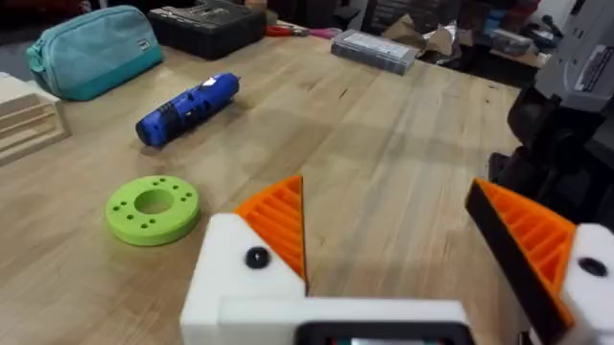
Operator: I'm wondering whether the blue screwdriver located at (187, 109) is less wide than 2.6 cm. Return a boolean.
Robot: false
